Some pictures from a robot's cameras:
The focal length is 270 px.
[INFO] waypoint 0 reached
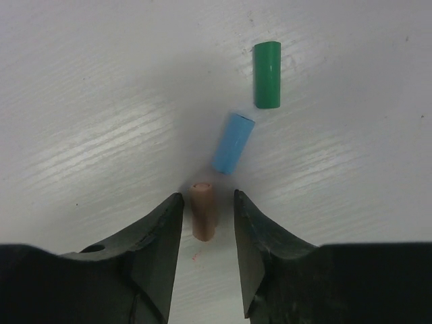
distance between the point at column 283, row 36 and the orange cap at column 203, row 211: 9.8 cm
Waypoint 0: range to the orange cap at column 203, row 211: 14.5 cm
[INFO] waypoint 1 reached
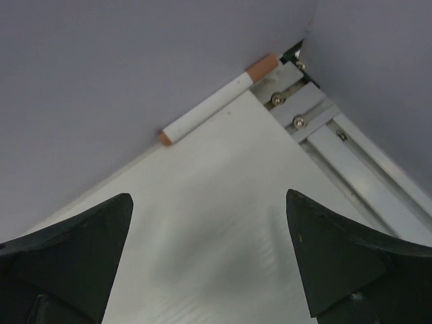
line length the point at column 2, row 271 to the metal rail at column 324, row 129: 21.5 cm
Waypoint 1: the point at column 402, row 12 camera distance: 15.3 cm
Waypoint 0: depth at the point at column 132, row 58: 13.0 cm
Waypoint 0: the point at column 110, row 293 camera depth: 5.5 cm
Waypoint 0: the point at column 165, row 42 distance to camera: 12.9 cm
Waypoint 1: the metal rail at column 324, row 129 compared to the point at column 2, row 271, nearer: the point at column 2, row 271
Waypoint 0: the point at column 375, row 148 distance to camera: 14.4 cm
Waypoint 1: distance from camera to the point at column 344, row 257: 8.1 cm
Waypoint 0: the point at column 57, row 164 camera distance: 14.4 cm
